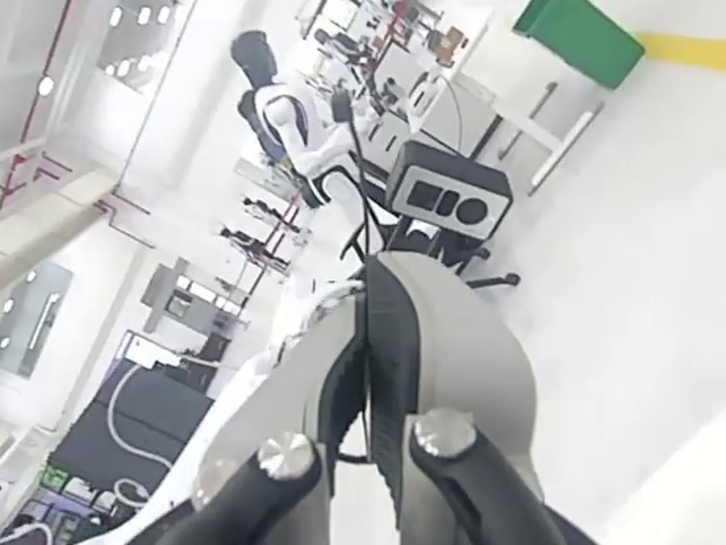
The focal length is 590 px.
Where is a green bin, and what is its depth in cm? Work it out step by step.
Pixel: (560, 20)
Edges: (532, 0), (633, 67)
Apparent span = √((633 − 532)² + (67 − 0)²) = 121 px
True span ≈ 49.2 cm
Distance = focal length × true span / apparent span = 590 × 49.2 / 121 = 239.9 cm
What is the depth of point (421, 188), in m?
0.321
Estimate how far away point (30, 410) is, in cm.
725.0
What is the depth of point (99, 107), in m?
7.847
